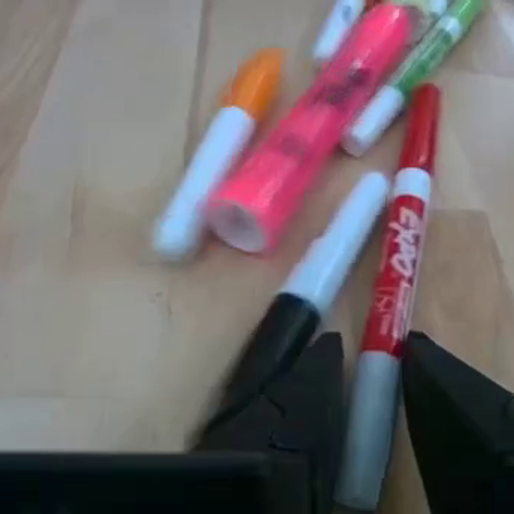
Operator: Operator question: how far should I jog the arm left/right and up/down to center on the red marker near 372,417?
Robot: left 0.1 centimeters, then down 0.6 centimeters
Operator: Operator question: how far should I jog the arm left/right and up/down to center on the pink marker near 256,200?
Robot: left 2.8 centimeters, then up 3.3 centimeters
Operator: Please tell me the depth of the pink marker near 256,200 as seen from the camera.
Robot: 11.4 centimeters
